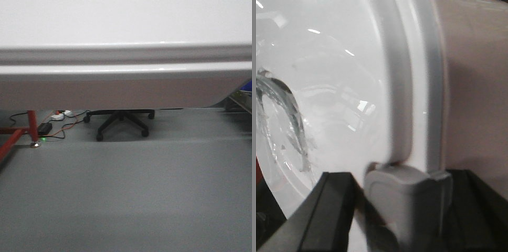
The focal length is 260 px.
**Question:** depth from camera for the point at <294, 161>
**Answer:** 21 centimeters

**Question:** depth from camera for the point at <464, 37>
**Answer:** 9 centimeters

**Question:** depth from camera for the white bin at <330, 79>
**Answer:** 11 centimeters

**Question:** depth from camera for the point at <461, 219>
**Answer:** 8 centimeters

**Question:** depth from camera for the point at <330, 62>
**Answer:** 11 centimeters

**Question:** depth from camera for the point at <388, 41>
**Answer:** 9 centimeters

**Question:** How far off is the point at <420, 98> from whoever took this picture?
**Answer:** 9 centimeters

**Question:** Tell me how far into the scene the point at <276, 170> sits, measured from the camera.
**Answer:** 29 centimeters

